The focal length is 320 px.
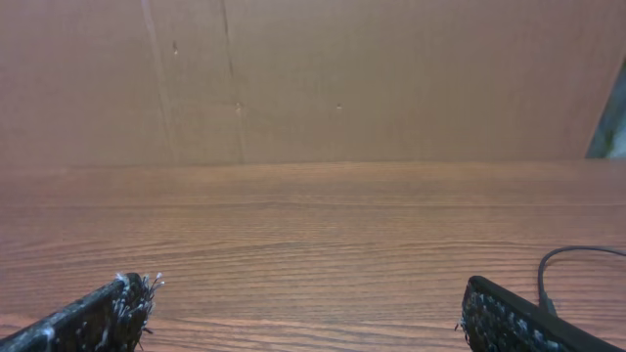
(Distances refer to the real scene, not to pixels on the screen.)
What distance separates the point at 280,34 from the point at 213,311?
44.3cm

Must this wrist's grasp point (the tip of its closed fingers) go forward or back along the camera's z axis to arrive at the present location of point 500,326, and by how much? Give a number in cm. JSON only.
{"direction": "back", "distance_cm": 1.7}

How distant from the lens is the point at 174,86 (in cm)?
59.3

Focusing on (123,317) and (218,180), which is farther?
(218,180)

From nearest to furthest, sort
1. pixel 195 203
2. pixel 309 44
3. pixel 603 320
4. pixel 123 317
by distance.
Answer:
pixel 123 317
pixel 603 320
pixel 195 203
pixel 309 44

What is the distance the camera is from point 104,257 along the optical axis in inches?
15.68

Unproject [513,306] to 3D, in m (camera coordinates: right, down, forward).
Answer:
(0.048, 0.031, 0.074)

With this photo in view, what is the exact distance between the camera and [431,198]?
49.2 centimetres

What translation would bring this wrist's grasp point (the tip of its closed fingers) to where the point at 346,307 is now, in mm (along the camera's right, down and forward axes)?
(37, 97, 218)

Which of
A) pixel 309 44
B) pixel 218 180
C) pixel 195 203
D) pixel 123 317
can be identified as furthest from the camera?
pixel 218 180

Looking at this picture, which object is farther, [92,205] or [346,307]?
[92,205]

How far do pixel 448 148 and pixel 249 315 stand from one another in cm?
48.4

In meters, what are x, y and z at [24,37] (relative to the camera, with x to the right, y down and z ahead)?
(-0.516, -0.248, 0.570)

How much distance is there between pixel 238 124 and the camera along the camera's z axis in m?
0.618

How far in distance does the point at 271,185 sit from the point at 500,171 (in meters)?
0.411

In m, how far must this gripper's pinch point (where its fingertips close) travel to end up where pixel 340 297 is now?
0.250

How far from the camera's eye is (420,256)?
0.375 metres

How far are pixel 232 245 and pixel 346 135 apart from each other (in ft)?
1.032

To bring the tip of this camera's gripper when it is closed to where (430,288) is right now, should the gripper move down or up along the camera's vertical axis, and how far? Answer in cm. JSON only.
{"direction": "down", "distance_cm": 8.4}

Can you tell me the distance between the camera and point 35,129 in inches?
25.44

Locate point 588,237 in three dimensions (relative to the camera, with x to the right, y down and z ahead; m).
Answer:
(0.349, 0.078, 0.393)

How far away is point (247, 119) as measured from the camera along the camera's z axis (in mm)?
612

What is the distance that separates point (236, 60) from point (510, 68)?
18.89 inches

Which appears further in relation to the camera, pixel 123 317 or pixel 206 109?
pixel 206 109

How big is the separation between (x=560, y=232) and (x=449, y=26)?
1.156 ft

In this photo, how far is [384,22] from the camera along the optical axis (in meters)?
0.525

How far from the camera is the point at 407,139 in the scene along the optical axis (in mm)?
609
